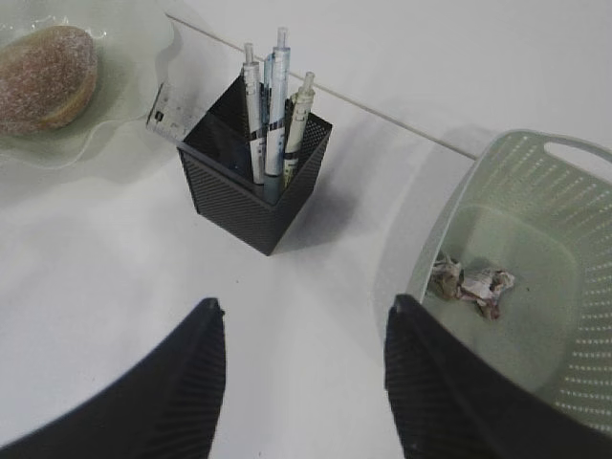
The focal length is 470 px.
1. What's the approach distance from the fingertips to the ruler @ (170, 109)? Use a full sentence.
Looking down the gripper's axis, the fingertips are behind the ruler @ (170, 109) by 174 millimeters.
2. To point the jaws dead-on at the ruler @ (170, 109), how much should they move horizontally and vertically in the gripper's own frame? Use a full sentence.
Aiming the tool tip at the ruler @ (170, 109) without moving forward requires 73 millimeters to the left and 14 millimeters up.
